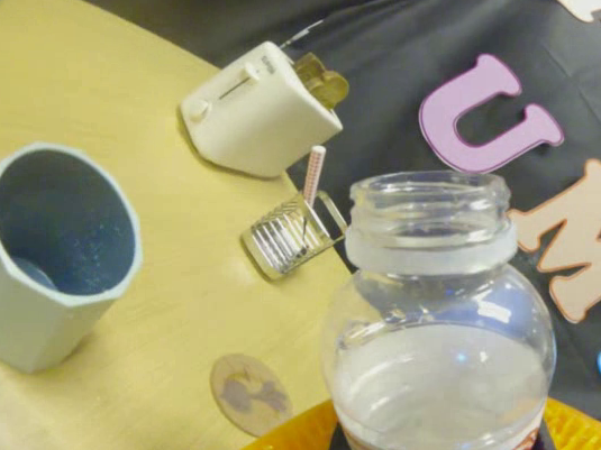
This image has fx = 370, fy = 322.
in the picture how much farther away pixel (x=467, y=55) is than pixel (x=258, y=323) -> 469mm
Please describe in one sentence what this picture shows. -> A tilted view shows a yellowish tabletop holding a faceted light blue cup, a cream toaster, a small wire container with a pinkish stick in it, and a flat round disc, with an open clear bottle in the foreground and decorative letters on a dark background.
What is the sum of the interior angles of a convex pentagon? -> 540 degrees
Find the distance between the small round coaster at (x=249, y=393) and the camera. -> 247mm
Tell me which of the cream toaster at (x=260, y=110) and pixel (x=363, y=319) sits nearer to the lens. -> Pixel (x=363, y=319)
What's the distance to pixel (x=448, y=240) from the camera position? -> 76mm
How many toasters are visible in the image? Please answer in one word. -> One
